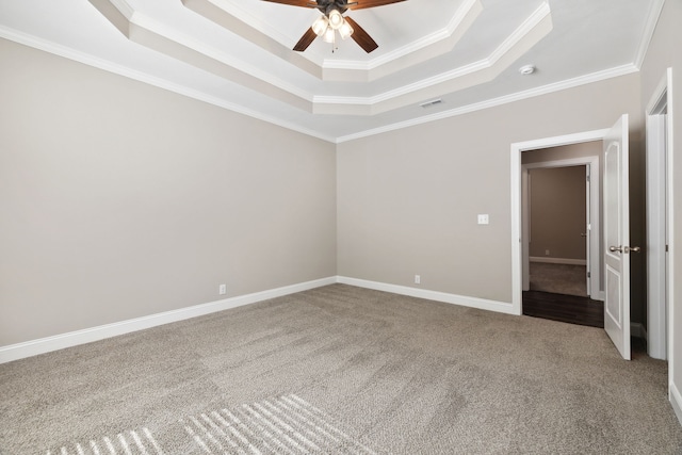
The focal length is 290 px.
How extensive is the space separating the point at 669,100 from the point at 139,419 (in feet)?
12.6

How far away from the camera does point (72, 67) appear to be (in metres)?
2.76

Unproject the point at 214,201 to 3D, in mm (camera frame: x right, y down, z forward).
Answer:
(-1637, -332, 3816)

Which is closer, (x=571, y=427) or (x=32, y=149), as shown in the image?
(x=571, y=427)

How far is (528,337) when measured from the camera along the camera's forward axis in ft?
9.65

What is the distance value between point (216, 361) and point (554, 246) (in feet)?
27.9

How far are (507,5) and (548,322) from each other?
321 centimetres

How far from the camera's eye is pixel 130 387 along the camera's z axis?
6.87 ft

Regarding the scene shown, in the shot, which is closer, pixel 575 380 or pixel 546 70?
pixel 575 380

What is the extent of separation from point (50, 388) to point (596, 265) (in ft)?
20.8

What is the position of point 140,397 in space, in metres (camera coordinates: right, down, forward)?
(-1.34, 1.14, 1.97)

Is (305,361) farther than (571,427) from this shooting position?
Yes

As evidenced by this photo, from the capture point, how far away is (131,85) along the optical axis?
3.11 m

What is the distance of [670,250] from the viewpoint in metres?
1.91

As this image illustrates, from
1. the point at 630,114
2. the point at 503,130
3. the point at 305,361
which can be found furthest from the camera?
the point at 503,130

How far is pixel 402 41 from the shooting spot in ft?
10.3

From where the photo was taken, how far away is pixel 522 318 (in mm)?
3523

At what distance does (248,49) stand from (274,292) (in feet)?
10.5

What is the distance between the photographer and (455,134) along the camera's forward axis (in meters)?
4.15

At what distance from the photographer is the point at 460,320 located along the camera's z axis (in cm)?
346

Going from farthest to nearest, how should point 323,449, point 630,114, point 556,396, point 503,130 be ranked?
point 503,130 → point 630,114 → point 556,396 → point 323,449

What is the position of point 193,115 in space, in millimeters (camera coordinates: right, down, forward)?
(-1807, -1370, 3604)

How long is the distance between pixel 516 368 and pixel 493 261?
1.77 meters
